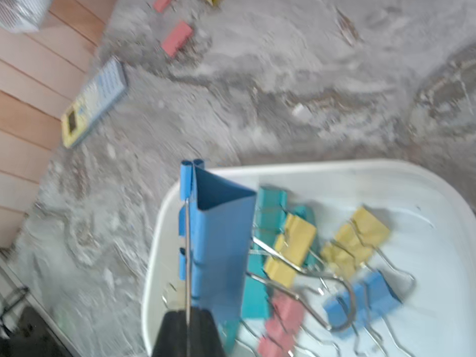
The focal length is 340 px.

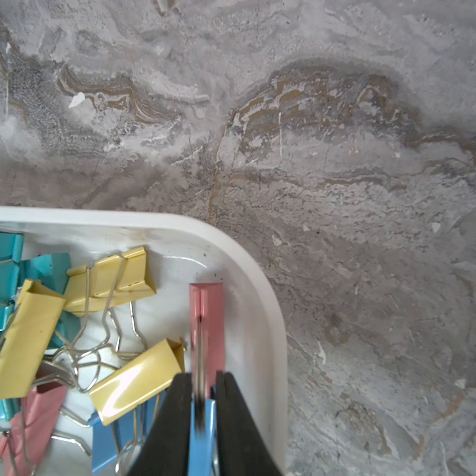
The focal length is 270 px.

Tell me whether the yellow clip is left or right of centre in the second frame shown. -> left
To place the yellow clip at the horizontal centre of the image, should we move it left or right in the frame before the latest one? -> left
